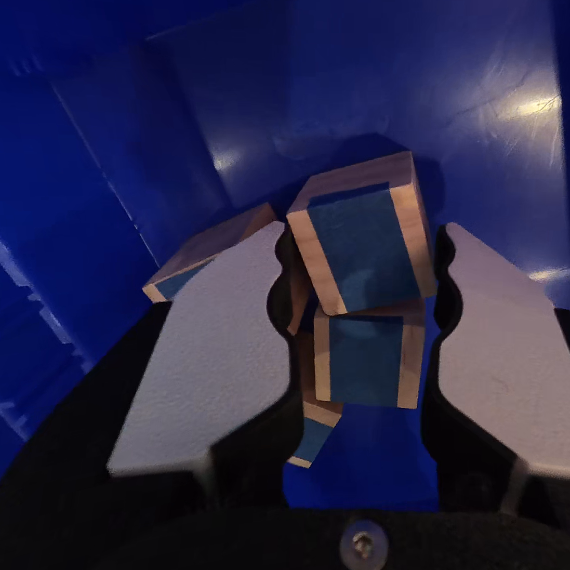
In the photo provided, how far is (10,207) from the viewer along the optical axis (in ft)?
0.482

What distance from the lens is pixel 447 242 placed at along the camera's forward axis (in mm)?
110

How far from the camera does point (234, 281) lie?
103 mm

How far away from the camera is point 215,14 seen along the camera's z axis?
13.6cm

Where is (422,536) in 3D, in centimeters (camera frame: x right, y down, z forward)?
(1.7, 3.0, 5.1)

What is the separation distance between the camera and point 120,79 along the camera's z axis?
0.511 feet

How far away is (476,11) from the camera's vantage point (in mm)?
114

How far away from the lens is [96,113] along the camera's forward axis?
0.541 feet

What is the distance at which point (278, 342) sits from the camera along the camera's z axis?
8.5cm

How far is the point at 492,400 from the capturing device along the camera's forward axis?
68 mm
